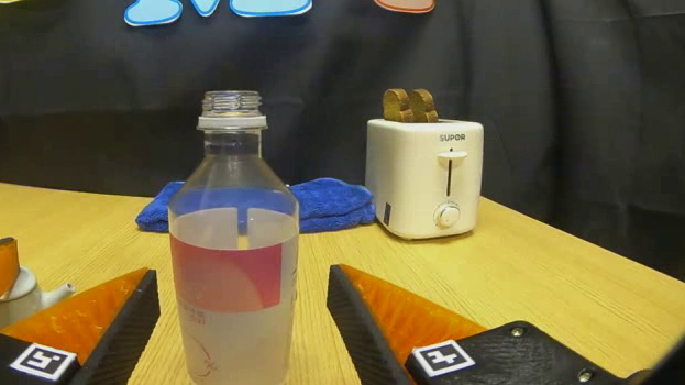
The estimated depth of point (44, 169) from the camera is 22 in.
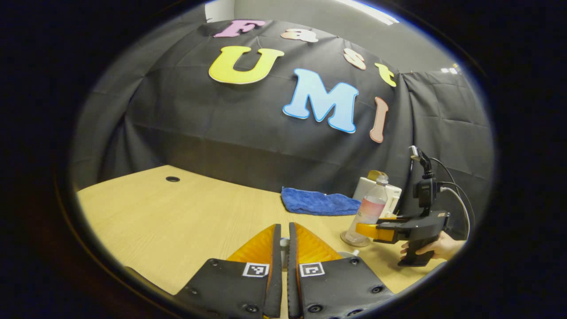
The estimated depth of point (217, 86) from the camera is 21 in.
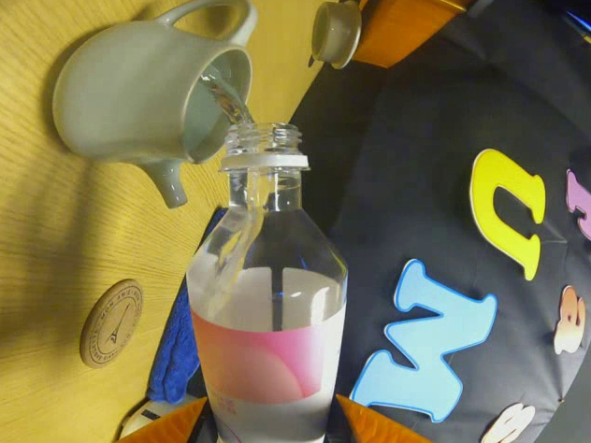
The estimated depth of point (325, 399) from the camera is 4 in.
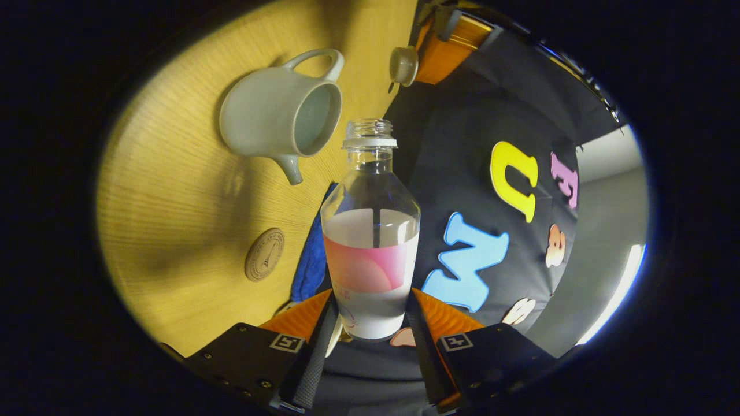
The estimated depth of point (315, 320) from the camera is 4 in.
